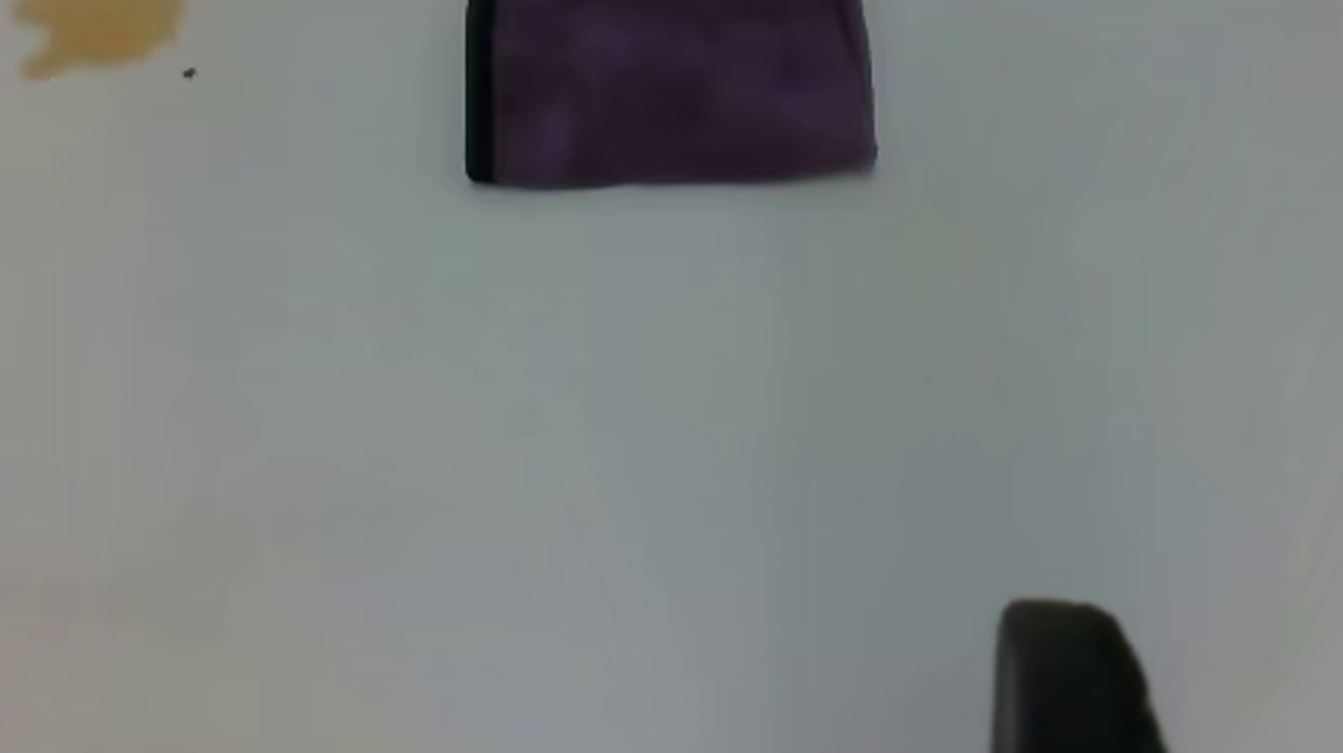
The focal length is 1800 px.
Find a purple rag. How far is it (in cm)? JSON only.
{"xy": [671, 40], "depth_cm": 57.5}
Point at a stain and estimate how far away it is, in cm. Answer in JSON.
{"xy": [117, 13], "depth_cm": 59.7}
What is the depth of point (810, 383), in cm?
52.2
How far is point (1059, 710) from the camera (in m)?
0.106
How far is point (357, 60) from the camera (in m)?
0.587
